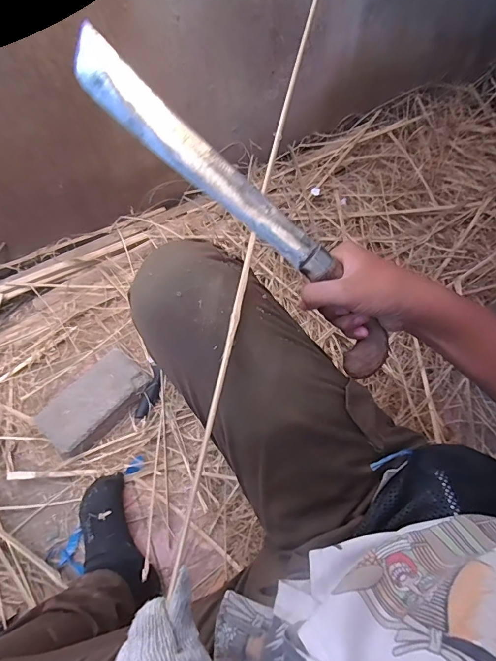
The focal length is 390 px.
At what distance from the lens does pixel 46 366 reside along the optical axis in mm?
821

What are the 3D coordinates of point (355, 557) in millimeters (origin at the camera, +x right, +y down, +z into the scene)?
(84, 177, 304)

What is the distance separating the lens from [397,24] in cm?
78.6

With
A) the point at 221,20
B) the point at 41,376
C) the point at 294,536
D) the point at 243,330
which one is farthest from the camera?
the point at 41,376

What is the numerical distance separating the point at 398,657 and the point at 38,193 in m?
0.89

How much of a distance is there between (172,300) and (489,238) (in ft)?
2.64

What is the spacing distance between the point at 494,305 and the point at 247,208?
2.039 ft

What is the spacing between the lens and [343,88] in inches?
34.01

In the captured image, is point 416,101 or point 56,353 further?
point 416,101

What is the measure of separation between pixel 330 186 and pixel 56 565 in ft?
3.07

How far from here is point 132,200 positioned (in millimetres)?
894

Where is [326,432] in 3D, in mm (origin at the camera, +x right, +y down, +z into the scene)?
(70, 91, 344)

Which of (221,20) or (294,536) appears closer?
(294,536)

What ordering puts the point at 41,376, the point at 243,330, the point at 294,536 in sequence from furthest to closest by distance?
1. the point at 41,376
2. the point at 294,536
3. the point at 243,330

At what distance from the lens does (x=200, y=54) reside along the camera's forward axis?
2.245 feet

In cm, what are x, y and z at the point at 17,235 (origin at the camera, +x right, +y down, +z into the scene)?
(-50.7, -21.0, 85.0)

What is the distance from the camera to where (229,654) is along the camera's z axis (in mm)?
324

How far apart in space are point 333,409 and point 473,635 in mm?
183

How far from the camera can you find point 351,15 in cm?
72.9

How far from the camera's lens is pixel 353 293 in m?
0.35

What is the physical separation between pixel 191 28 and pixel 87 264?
502mm

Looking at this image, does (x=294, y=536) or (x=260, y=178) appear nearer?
(x=294, y=536)

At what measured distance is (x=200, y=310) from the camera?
33.5 centimetres
